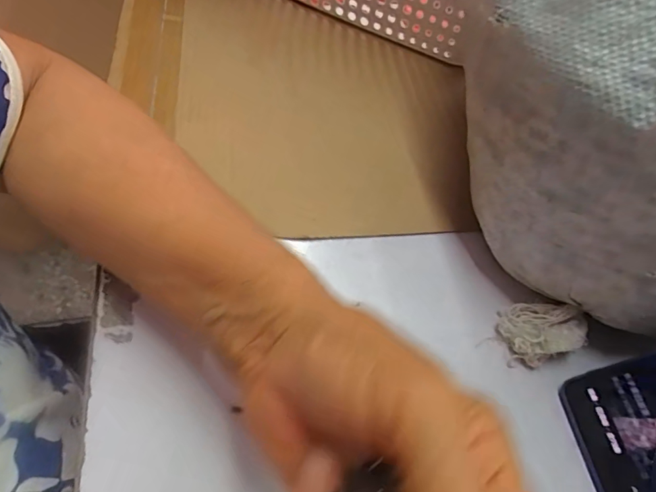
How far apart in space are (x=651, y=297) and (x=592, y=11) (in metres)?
0.137

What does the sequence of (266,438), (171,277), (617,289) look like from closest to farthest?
(266,438) → (171,277) → (617,289)

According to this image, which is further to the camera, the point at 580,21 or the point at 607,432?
the point at 607,432

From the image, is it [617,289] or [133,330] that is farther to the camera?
[133,330]

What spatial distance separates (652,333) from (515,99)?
15.2 centimetres

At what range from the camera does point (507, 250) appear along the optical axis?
263 millimetres

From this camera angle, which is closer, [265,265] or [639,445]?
[265,265]

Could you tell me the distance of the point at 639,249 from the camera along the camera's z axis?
0.204 meters

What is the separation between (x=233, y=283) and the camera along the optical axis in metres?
0.182

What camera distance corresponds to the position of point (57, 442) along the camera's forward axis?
250 mm

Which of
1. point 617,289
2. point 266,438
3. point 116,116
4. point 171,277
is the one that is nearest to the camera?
point 266,438

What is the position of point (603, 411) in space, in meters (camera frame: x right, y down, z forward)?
(0.144, 0.087, 0.232)

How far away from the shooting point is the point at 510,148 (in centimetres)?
22.9

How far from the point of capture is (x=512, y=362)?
25.9cm

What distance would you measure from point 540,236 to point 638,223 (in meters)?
0.046

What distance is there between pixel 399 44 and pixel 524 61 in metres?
0.224

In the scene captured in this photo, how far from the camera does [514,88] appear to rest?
0.211m

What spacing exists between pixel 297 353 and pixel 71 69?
9.06 inches

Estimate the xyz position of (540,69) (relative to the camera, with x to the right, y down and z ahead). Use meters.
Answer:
(0.093, -0.078, 0.193)

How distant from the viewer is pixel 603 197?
19.7 cm

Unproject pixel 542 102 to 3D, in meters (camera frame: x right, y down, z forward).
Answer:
(0.097, -0.065, 0.199)

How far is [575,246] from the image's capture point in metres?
0.222

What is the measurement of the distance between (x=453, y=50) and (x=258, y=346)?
0.327 meters
